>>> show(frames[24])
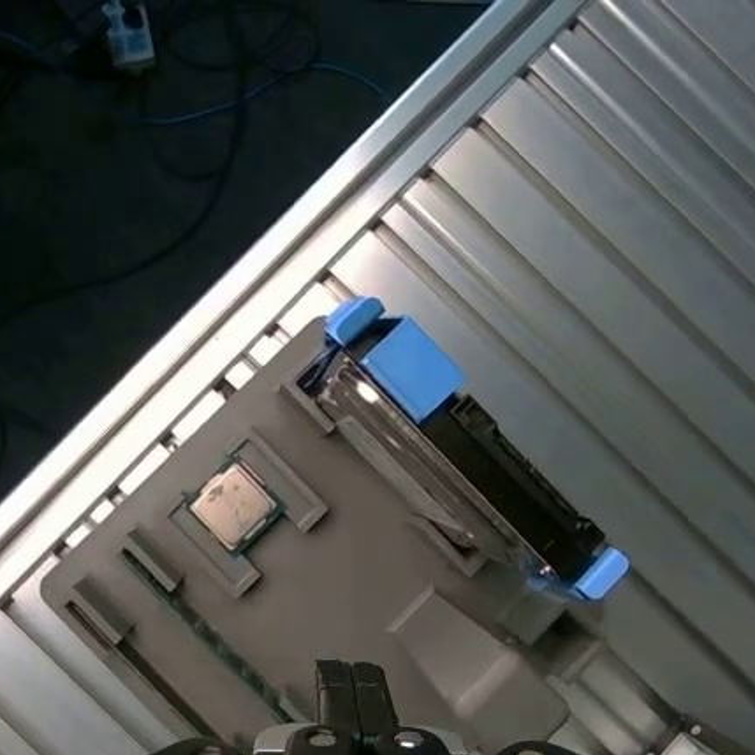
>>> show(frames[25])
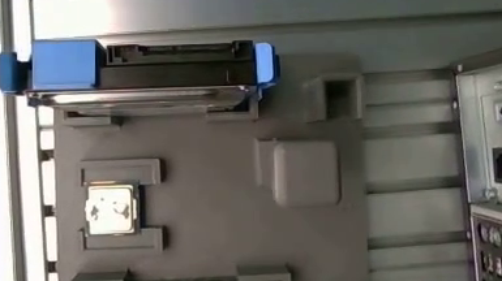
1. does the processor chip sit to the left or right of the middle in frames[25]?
left
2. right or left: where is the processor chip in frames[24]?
left
